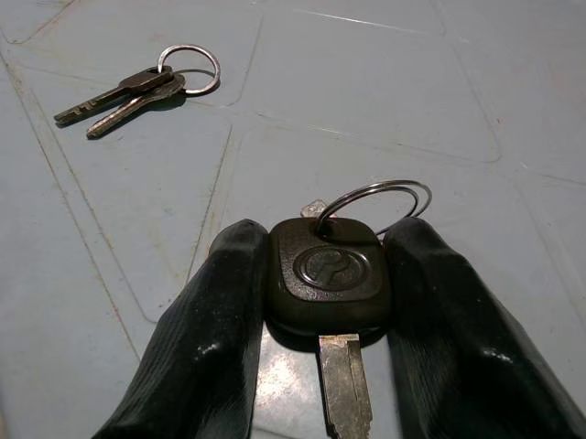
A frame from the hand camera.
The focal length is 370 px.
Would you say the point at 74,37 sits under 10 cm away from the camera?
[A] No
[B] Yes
A
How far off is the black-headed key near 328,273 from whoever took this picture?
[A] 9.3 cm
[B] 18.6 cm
A
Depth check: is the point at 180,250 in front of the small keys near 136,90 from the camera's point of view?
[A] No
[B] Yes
B
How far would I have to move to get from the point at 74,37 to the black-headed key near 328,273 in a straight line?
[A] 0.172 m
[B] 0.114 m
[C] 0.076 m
A
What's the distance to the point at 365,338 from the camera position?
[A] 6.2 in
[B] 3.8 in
B
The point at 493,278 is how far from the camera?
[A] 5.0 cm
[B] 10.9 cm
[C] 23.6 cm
B
